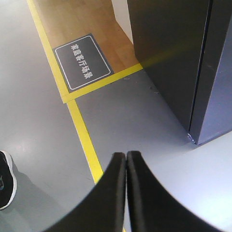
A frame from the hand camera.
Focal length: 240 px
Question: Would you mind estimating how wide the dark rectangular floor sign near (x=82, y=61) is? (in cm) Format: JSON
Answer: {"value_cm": 28.1}

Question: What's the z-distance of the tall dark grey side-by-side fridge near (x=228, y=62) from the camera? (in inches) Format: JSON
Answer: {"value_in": 25.7}

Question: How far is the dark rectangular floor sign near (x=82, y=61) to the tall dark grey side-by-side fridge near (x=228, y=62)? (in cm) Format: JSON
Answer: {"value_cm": 104.7}

